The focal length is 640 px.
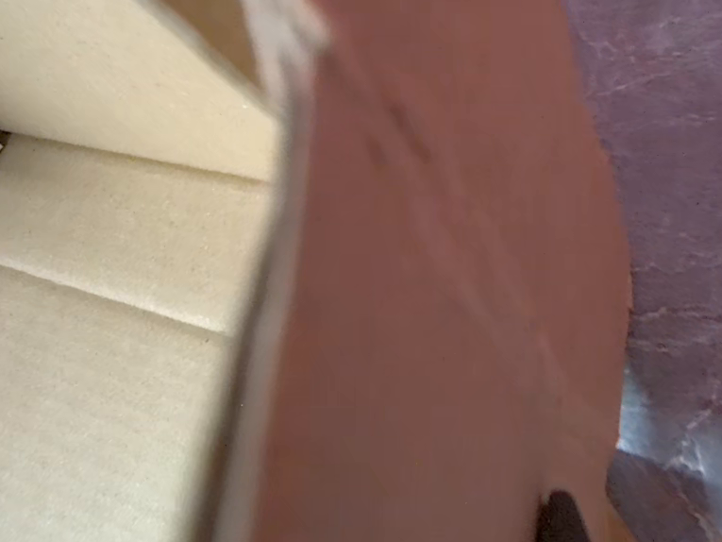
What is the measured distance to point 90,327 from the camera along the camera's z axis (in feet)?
0.861

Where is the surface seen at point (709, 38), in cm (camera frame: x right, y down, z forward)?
(10.4, -6.5, 16.7)

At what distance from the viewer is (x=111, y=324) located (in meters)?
0.257

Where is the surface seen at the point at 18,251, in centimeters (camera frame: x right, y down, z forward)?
(-12.9, -1.0, 28.9)

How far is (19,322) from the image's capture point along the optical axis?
28.1 cm

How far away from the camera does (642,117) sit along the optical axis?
0.175m

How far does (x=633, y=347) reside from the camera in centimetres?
16.8

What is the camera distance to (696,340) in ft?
0.524

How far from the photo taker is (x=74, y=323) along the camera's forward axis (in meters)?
0.267

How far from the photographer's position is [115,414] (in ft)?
0.811

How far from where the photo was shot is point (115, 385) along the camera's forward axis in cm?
25.0

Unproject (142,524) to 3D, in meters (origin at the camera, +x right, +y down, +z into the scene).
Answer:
(-0.063, 0.071, 0.231)
